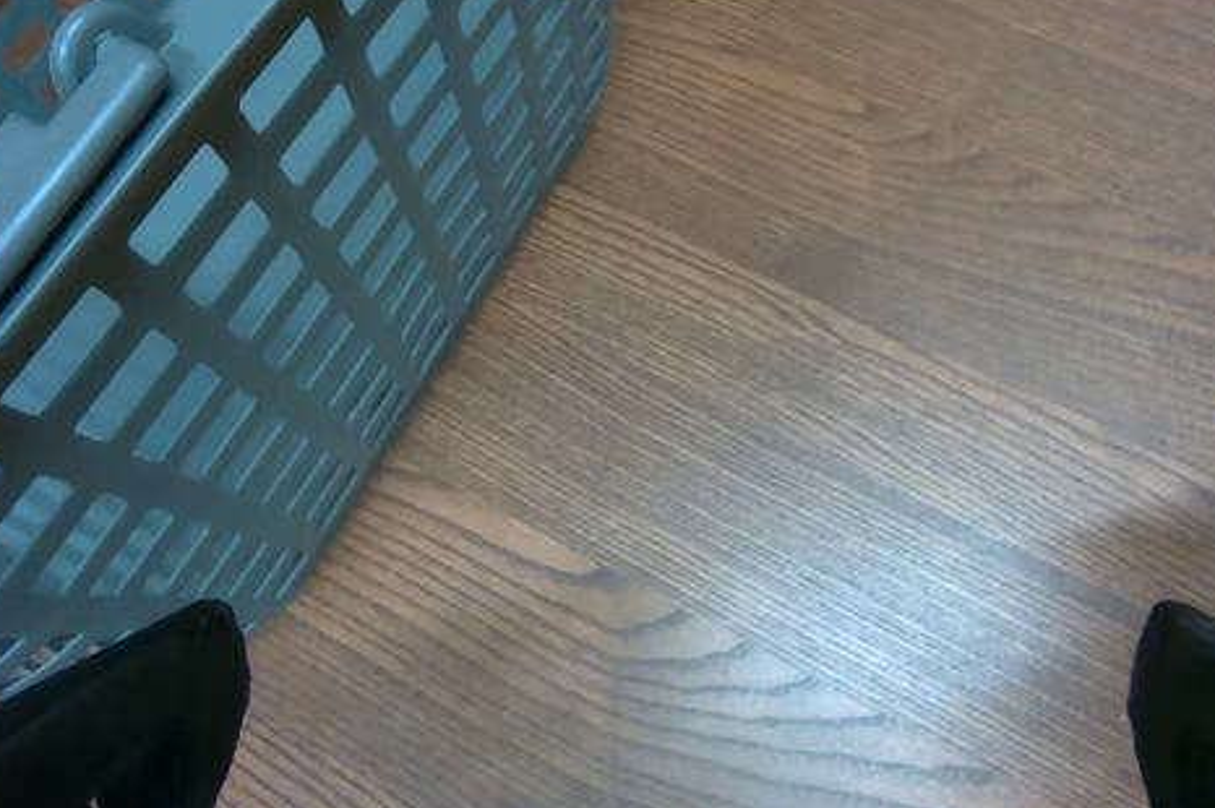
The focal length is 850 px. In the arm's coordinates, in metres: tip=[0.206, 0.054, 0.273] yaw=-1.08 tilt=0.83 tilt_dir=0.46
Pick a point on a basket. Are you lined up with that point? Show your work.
Basket: pixel (348, 24)
Going straight down, the gripper lands at: (650, 675)
Error right in the image ≈ -0.074 m
Error up in the image ≈ 0.138 m
Image right, in the arm's axes = (cos(yaw), sin(yaw)) = (cos(-1.08), sin(-1.08)) = (0.471, -0.882)
Image up, in the arm's axes = (-sin(yaw), cos(yaw)) = (0.882, 0.471)
Move = error right * image right + error up * image up = -0.074 * (0.471, -0.882) + 0.138 * (0.882, 0.471) = (0.087, 0.130) m
New position = tip + move = (0.206, 0.054) + (0.087, 0.130) = (0.293, 0.184) m
Distance to move = sqrt(0.087^2 + 0.130^2) = 0.156 m
Lined up (within 0.02 m)? 0.156 >= 0.02, so no
